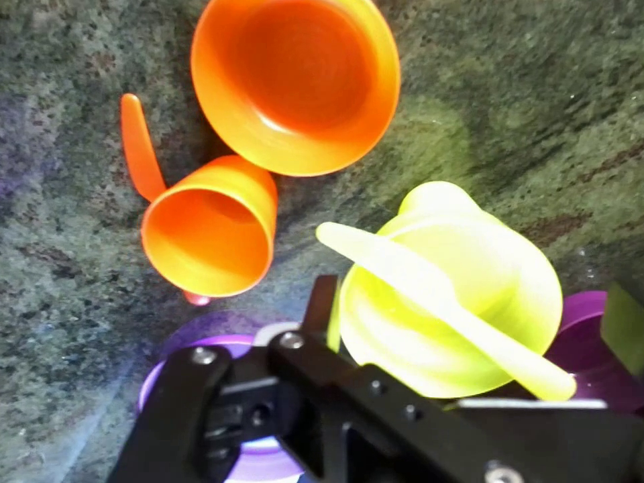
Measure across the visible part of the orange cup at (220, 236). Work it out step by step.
True span ≈ 7.8 cm
Edge pixels: (185, 177), (251, 287)
Span in the image = √((251 − 185)² + (287 − 177)²) = 128 px
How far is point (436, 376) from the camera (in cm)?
29.8
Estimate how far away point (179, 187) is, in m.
0.279
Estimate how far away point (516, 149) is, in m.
0.356
